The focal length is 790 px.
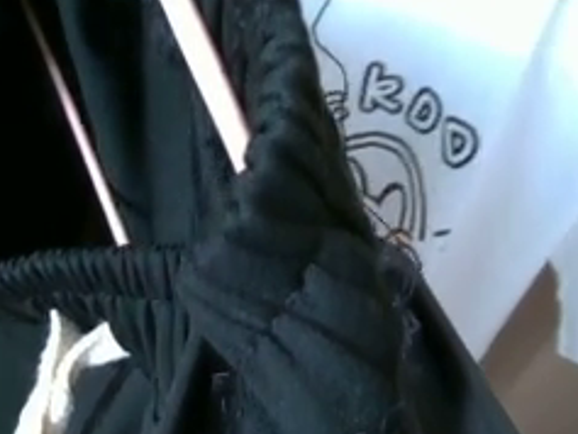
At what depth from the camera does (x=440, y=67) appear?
0.566 meters

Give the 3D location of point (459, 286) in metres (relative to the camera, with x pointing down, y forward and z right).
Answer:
(0.057, 0.642, 0.137)

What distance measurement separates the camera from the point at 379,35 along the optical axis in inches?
21.82

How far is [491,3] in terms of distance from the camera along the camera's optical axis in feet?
1.885

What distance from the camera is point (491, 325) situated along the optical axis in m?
0.706

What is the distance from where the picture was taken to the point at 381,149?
59.0 centimetres

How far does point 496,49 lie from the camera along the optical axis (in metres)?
0.576

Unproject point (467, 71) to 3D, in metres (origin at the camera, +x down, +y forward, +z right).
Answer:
(-0.101, 0.569, 0.124)

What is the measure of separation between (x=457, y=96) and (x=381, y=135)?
0.193ft

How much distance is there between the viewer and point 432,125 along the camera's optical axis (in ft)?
1.856

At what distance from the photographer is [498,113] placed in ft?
1.898

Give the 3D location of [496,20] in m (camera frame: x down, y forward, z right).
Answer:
(-0.138, 0.578, 0.146)

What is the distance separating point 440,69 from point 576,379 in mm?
409

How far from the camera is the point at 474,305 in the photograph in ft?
2.208
